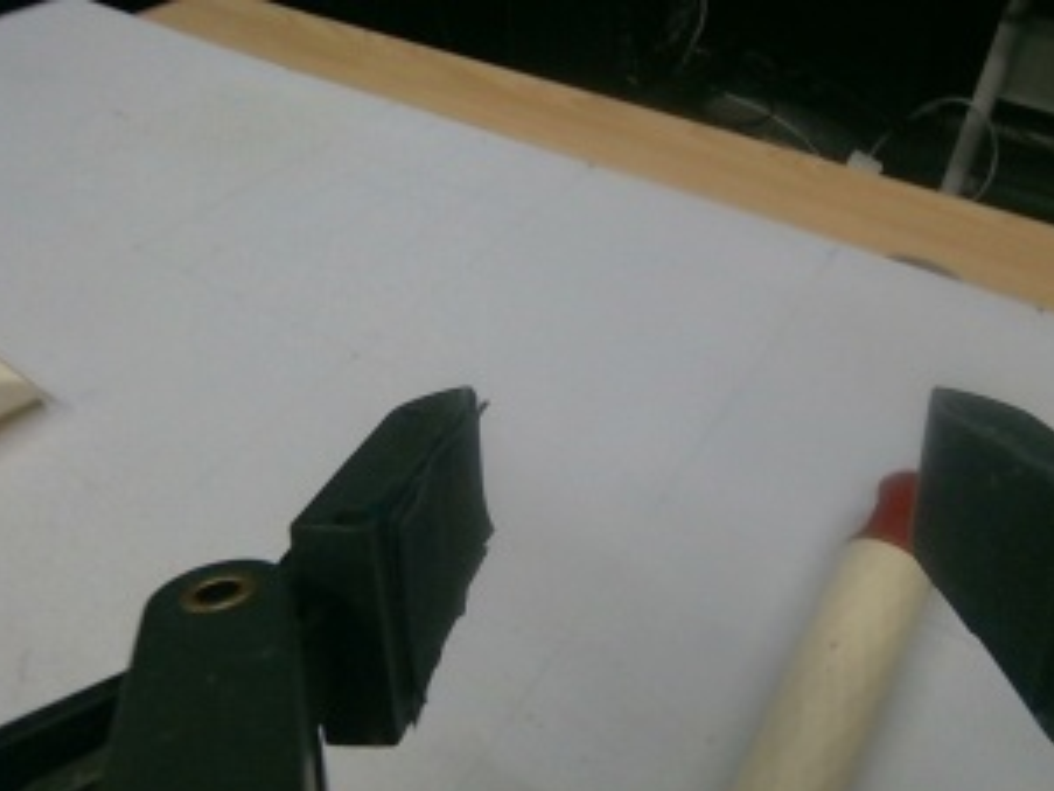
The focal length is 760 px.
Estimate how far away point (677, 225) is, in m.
0.32
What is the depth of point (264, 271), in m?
0.29
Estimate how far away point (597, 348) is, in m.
0.27
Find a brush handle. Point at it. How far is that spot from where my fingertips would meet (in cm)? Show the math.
Where the fingertips would meet: pixel (699, 464), depth ≈ 11.2 cm
Brush handle: pixel (796, 771), depth ≈ 15.4 cm
Forward = object depth - fingertip depth = 15.4 - 11.2 = 4.2 cm
Right of the fingertips ≈ 2.3 cm
Down from the fingertips ≈ 6.5 cm
Total distance = sqrt(forward^2 + right^2 + down^2) = sqrt(4.2^2 + 2.3^2 + 6.5^2) = 8.1 cm
